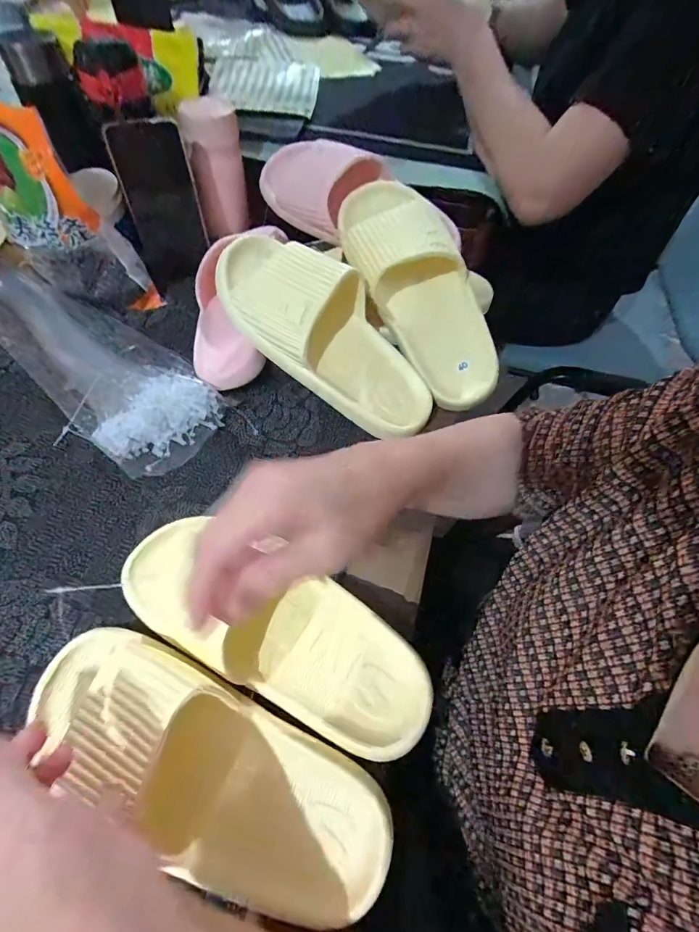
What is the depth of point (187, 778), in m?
0.23
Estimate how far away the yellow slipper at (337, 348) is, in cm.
42.7
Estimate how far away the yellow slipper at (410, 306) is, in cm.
45.5
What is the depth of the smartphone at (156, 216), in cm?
50.0
